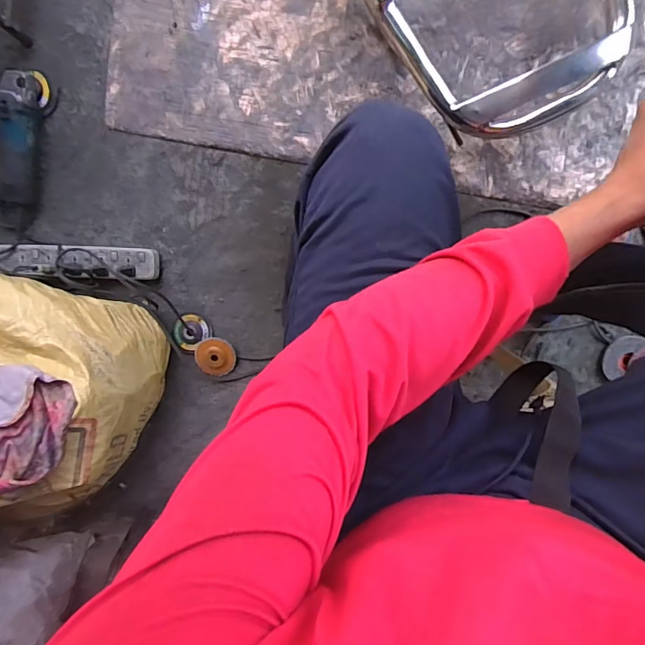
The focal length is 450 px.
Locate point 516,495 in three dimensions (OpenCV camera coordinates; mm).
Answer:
(170, 152, 397)

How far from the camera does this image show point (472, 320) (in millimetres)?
312

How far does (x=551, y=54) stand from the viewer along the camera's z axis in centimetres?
46.9

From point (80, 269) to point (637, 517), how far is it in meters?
0.987

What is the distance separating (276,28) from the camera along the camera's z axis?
0.478 m

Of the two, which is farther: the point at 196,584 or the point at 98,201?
the point at 98,201

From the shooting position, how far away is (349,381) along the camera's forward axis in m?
0.296

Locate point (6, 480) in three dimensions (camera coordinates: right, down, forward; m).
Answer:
(-0.489, 0.245, 0.682)

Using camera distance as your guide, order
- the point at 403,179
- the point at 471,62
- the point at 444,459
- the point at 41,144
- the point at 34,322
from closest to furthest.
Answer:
the point at 403,179 < the point at 444,459 < the point at 471,62 < the point at 34,322 < the point at 41,144

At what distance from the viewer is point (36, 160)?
922 mm

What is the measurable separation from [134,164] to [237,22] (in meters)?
0.540

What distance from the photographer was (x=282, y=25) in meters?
0.477

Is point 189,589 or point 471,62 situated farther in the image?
point 471,62

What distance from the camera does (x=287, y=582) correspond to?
0.690 feet

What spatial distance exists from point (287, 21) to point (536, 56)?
0.852 feet

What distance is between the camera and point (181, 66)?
0.487m

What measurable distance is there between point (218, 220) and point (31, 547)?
0.721m

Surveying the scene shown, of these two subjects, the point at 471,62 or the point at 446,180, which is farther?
the point at 471,62

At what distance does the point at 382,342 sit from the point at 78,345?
2.209 ft

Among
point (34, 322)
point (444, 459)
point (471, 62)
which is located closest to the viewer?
point (444, 459)

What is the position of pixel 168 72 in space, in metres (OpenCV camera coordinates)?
(-0.168, -0.272, 0.489)

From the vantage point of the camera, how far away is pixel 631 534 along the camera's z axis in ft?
1.297

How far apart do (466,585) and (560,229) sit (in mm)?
229
